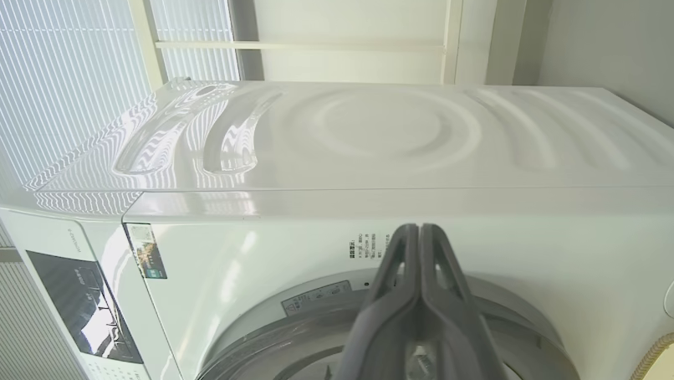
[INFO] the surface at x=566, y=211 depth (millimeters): 377
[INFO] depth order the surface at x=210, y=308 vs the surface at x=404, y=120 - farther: surface at x=404, y=120
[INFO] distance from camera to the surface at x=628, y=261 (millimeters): 399
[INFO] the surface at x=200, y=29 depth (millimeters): 1322
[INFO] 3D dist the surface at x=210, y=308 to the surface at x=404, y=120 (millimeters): 357
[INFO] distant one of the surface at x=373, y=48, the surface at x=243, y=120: surface at x=373, y=48
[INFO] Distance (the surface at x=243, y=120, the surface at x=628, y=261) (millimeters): 522
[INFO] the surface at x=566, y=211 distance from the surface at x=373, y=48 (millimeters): 1041
